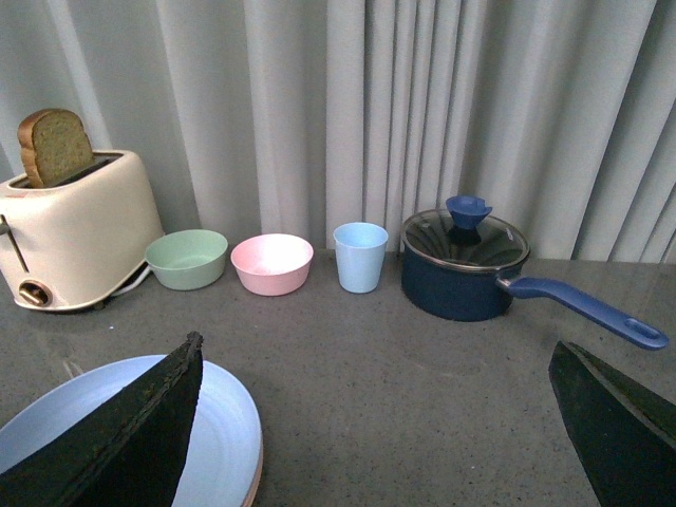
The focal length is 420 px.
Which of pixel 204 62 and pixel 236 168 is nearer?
pixel 204 62

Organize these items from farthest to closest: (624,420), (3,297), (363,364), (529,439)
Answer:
(3,297)
(363,364)
(529,439)
(624,420)

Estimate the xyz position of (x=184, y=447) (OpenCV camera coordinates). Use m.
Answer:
(-0.033, 0.041, 0.090)

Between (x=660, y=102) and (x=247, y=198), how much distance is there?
0.601 meters

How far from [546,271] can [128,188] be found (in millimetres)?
640

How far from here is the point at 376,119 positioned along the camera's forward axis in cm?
58.3

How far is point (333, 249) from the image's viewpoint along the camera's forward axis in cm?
70.3

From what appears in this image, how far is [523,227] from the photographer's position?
694 millimetres

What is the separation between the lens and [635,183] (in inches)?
23.90

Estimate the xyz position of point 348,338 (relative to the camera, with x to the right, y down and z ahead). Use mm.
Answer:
(12, 97, 513)

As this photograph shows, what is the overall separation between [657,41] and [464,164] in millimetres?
268

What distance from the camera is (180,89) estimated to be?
58.1 cm

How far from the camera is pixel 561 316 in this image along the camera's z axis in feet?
1.817

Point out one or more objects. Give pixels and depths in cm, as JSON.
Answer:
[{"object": "dark blue saucepan", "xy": [465, 277], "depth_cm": 50.4}]

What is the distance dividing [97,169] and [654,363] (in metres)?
0.747

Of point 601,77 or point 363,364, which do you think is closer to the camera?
point 363,364

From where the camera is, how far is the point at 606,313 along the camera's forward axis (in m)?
0.408

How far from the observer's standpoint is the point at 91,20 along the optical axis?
55.5 centimetres
